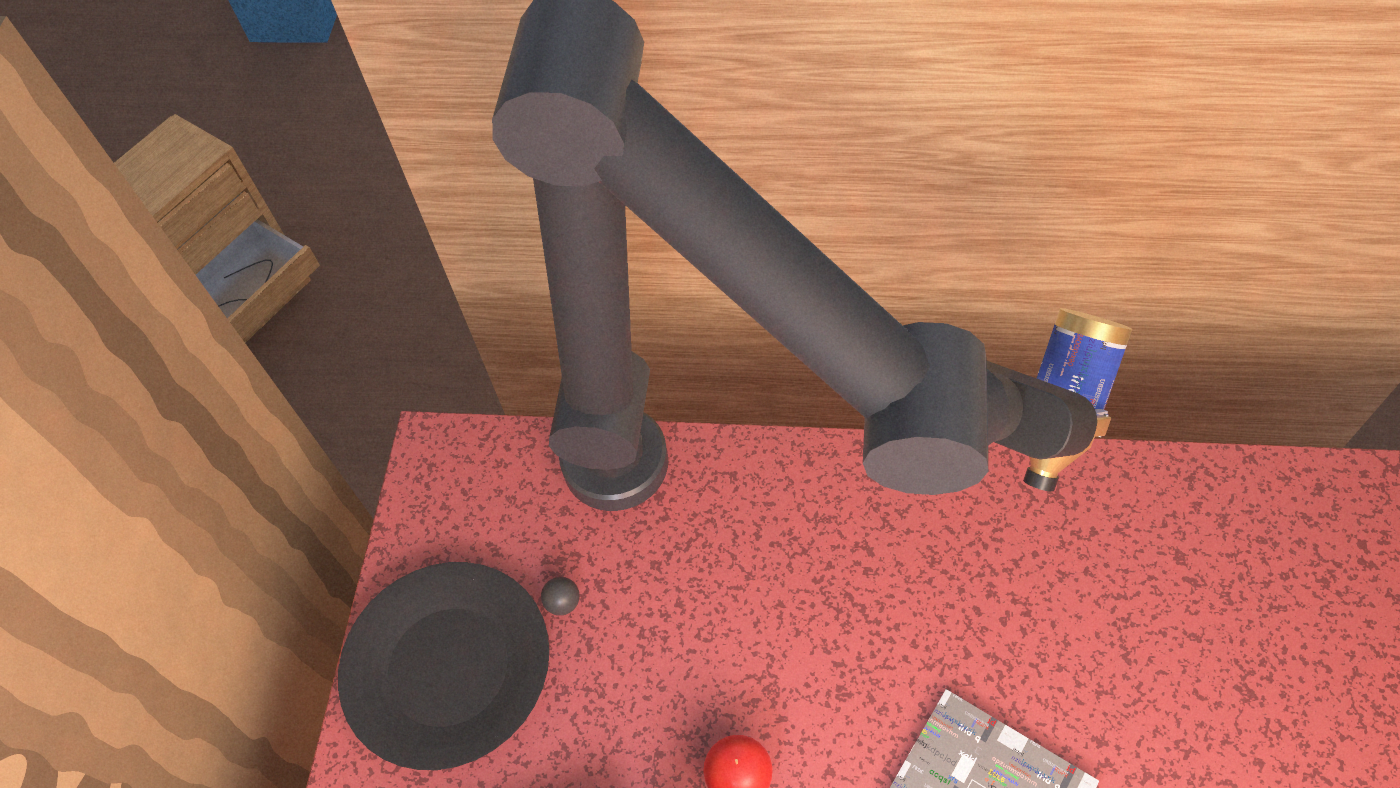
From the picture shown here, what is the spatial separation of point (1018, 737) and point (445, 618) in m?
0.58

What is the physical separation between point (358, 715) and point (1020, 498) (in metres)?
0.72

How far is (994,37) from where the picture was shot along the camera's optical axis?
3.602ft

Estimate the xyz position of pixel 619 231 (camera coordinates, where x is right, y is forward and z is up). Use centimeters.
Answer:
(-6.3, 89.4, 12.8)

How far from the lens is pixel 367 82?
1.22m

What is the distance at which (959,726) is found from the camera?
3.572 feet

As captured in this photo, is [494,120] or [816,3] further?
[816,3]

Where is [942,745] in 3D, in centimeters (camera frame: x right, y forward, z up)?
(23.0, 108.0, -33.4)

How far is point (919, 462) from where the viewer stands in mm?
824

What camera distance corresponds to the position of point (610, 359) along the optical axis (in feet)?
3.38

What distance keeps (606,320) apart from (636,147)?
0.781 feet

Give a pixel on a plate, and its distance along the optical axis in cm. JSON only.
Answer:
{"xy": [443, 666], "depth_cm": 116.0}

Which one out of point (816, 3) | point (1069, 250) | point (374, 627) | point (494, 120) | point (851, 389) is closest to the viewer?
point (494, 120)

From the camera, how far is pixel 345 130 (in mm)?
2780

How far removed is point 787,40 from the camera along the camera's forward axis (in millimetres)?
1122

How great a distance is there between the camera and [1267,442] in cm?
170.1

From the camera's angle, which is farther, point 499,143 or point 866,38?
point 866,38

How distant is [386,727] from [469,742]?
8.7cm
